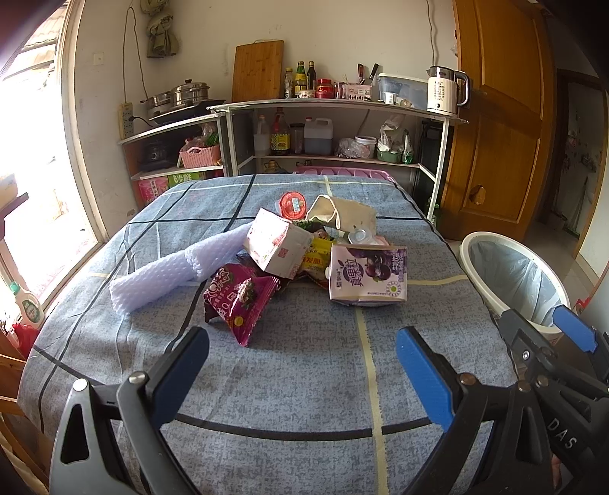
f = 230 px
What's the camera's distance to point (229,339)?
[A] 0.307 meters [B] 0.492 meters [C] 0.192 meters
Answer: [C]
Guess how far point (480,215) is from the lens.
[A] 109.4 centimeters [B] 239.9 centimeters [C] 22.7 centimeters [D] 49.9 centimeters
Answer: [A]
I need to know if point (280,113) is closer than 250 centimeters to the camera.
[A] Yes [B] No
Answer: [A]
